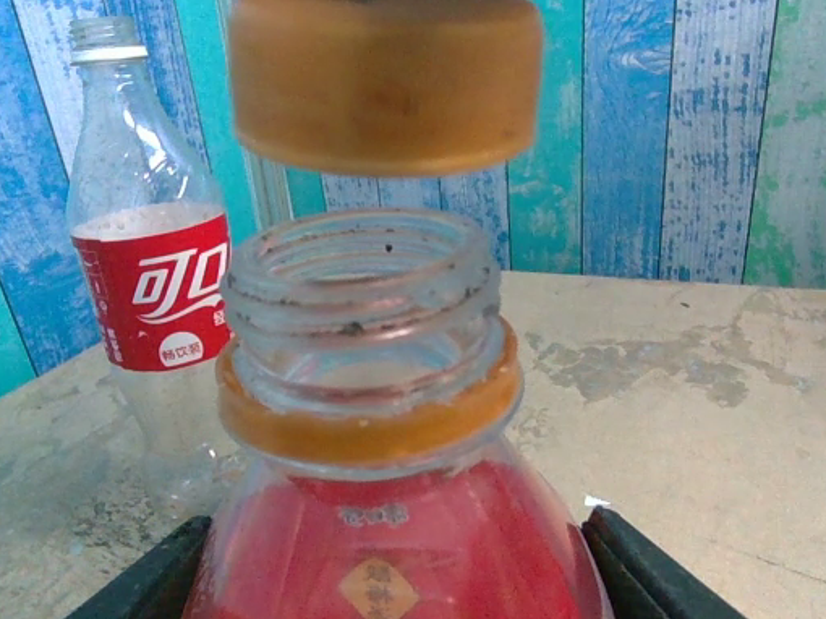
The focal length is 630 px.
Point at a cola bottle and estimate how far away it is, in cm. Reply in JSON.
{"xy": [146, 221], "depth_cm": 27.3}
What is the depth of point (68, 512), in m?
0.373
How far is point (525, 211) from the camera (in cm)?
70.8
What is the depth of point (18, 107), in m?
0.532
